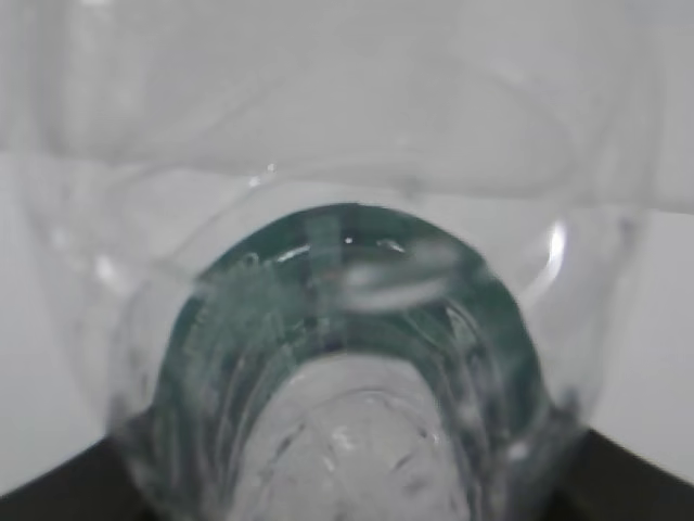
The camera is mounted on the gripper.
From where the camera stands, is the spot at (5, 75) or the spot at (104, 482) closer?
the spot at (104, 482)
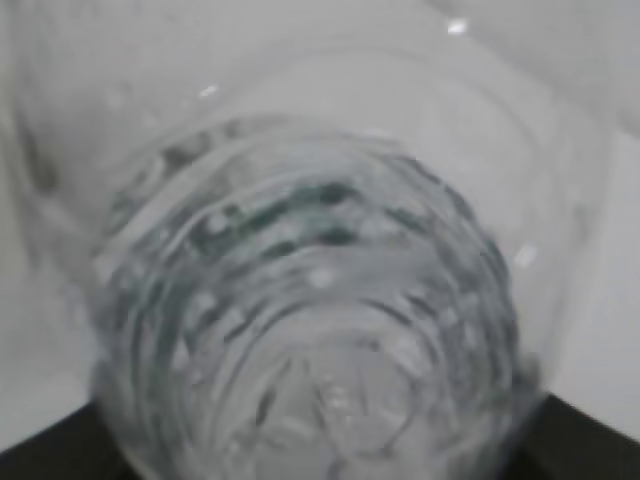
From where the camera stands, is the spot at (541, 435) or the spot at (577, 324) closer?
the spot at (541, 435)
